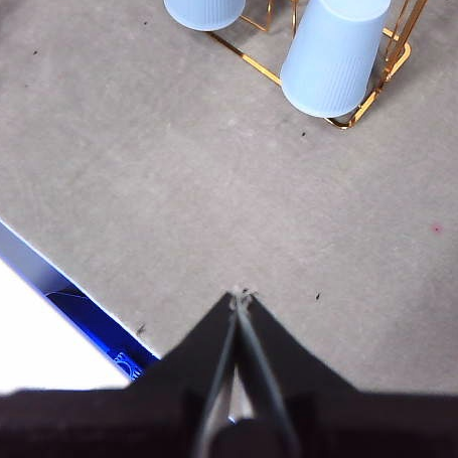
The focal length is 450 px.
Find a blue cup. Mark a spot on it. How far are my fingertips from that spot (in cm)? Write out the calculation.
Where the fingertips would meet: at (246, 323), depth ≈ 12.3 cm
Blue cup: at (325, 74), depth ≈ 37.6 cm
Ahead = object depth - fingertip depth = 37.6 - 12.3 = 25.3 cm
Right of the fingertips ≈ 6.8 cm
Down from the fingertips ≈ -14.6 cm
Distance = sqrt(ahead^2 + right^2 + down^2) = sqrt(25.3^2 + 6.8^2 + (-14.6)^2) = 30.0 cm
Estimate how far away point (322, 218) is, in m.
0.436
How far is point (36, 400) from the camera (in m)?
0.056
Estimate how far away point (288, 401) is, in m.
0.072
